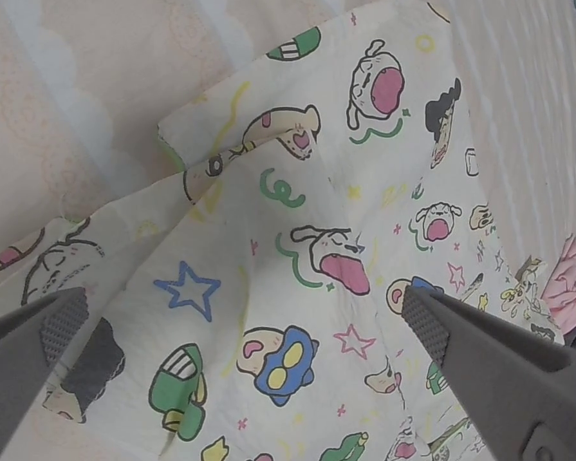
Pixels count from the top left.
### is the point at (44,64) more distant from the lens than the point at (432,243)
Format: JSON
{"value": false}

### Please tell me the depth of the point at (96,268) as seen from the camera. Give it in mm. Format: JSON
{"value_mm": 117}

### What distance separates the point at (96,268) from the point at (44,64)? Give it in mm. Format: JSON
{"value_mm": 81}

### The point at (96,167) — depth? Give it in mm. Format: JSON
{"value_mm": 115}

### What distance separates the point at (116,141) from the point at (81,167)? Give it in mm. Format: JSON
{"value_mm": 17}

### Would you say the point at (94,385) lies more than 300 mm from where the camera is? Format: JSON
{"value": false}

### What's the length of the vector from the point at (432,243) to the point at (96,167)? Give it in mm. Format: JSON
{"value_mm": 225}

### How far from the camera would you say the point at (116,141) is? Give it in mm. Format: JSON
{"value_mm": 118}

